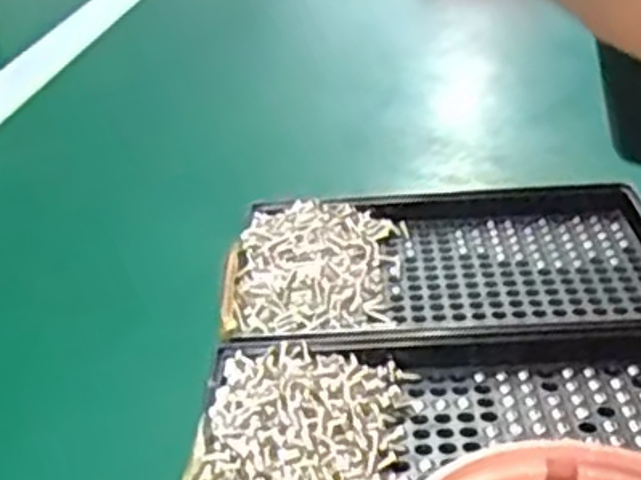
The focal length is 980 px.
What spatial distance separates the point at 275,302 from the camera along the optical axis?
29.0cm

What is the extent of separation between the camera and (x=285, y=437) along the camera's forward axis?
0.768 feet

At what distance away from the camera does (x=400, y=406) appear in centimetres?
25.8

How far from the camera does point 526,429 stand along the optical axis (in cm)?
24.9

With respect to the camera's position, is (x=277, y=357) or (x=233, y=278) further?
(x=233, y=278)

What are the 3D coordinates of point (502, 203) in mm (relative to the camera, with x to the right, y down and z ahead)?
(64, -13, 351)

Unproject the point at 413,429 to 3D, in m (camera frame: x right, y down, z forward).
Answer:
(0.024, 0.049, 0.250)

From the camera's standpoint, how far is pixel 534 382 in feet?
0.87

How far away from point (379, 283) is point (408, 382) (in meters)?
0.05

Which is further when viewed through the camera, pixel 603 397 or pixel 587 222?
pixel 587 222

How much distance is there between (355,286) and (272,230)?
3.9 cm

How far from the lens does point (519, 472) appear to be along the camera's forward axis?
6.87 inches

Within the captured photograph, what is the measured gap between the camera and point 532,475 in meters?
0.17

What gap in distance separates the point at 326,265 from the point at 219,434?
0.09m

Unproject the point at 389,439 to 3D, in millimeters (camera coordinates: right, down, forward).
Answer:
(17, 50, 246)

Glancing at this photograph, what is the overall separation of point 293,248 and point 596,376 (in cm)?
10.4

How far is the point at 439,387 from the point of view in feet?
0.87

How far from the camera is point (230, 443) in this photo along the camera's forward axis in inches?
9.16

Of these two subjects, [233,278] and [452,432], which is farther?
[233,278]

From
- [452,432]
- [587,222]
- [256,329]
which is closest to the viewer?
[452,432]

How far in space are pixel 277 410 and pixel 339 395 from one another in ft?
0.07

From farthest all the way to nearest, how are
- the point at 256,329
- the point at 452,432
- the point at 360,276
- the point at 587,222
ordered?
the point at 587,222 → the point at 360,276 → the point at 256,329 → the point at 452,432

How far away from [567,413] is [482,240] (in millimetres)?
94
